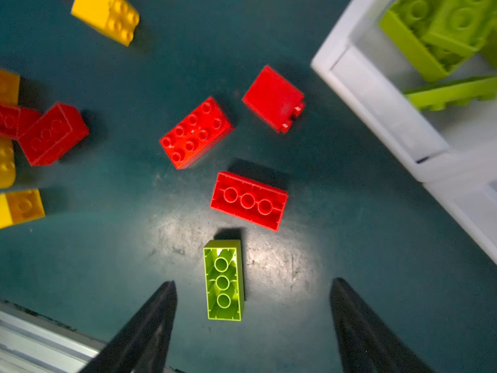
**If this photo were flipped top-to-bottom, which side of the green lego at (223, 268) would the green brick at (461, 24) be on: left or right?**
right

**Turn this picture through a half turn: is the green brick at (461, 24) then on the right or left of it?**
left

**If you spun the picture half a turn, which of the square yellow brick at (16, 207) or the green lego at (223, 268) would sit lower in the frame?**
the square yellow brick

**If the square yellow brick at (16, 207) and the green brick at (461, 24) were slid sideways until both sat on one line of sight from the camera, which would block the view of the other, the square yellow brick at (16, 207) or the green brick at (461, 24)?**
the green brick

